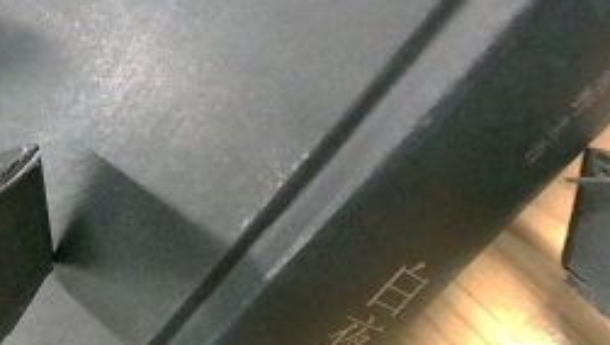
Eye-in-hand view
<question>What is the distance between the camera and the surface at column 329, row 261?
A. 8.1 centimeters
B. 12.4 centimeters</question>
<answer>A</answer>
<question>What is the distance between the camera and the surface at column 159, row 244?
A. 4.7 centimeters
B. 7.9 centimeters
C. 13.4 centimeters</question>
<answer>B</answer>
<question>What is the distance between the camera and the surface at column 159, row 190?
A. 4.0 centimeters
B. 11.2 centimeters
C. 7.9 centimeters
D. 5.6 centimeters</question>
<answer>C</answer>
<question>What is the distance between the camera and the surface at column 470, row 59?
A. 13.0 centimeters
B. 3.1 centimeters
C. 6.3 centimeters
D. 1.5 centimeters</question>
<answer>C</answer>
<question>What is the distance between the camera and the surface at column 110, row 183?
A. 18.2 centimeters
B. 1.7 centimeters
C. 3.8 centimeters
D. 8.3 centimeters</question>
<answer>D</answer>
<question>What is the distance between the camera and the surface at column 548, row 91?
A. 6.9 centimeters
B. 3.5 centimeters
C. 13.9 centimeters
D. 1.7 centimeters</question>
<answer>A</answer>
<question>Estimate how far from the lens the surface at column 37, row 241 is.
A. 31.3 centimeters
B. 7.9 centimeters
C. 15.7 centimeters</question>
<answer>B</answer>
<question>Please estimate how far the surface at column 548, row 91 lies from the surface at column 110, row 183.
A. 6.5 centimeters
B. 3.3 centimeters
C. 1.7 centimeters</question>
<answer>A</answer>
